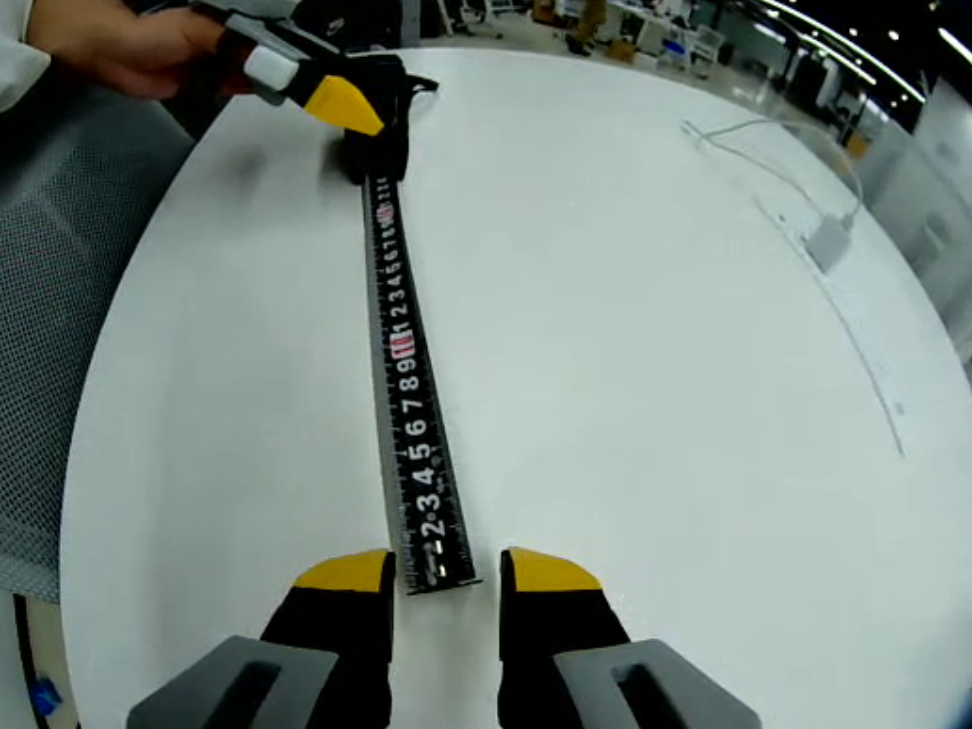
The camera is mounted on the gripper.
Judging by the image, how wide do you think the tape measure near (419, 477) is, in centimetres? 2.5 centimetres
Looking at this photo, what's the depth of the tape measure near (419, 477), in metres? 0.142 metres
